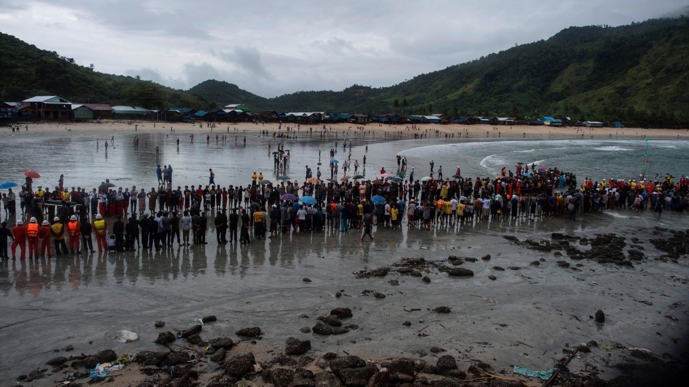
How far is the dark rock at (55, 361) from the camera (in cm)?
773.0
